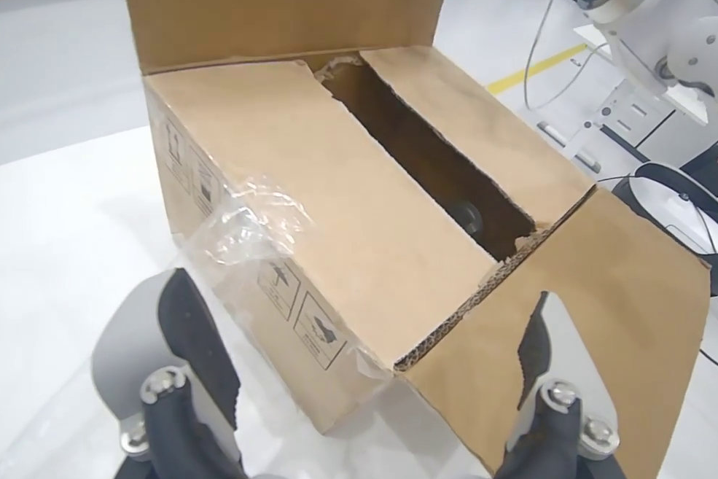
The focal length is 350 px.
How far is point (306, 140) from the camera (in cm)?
21.8
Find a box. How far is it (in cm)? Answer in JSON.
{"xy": [306, 109], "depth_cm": 23.6}
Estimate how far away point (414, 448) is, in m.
0.304
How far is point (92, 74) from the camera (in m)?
1.221
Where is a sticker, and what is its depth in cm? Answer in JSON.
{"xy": [316, 329], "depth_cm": 18.8}
